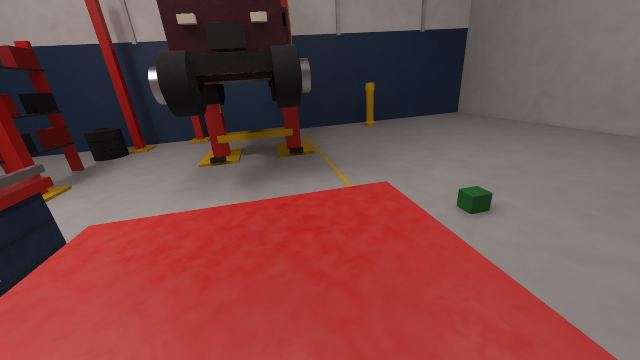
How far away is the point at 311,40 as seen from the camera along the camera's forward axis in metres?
6.245

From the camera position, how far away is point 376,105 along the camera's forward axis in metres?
7.155

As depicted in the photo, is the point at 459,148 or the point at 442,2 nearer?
the point at 459,148

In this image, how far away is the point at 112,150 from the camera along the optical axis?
5.064 m

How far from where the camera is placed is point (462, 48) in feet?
23.317

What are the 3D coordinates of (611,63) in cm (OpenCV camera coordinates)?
(485.2, -193.9, 421.6)

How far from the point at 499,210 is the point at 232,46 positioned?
9.763ft

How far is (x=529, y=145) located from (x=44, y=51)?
939.3 cm

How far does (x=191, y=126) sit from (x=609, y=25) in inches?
329.53

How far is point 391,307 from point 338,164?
3433 millimetres

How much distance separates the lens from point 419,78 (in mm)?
7146

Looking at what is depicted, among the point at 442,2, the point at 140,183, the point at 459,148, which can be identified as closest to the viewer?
the point at 140,183

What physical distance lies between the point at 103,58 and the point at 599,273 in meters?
8.190

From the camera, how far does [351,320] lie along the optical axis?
0.375m

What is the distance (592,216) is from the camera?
206.8cm

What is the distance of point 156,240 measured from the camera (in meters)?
0.615

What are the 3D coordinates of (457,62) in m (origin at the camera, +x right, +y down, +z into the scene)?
(3.918, -3.348, 7.217)

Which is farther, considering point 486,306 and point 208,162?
point 208,162

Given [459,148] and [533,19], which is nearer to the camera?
[459,148]

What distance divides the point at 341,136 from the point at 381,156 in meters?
1.791

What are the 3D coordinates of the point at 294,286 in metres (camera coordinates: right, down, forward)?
(-0.045, 0.187, 0.445)

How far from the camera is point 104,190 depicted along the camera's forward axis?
11.307ft

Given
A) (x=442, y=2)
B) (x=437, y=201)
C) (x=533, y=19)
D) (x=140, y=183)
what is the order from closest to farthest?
1. (x=437, y=201)
2. (x=140, y=183)
3. (x=533, y=19)
4. (x=442, y=2)
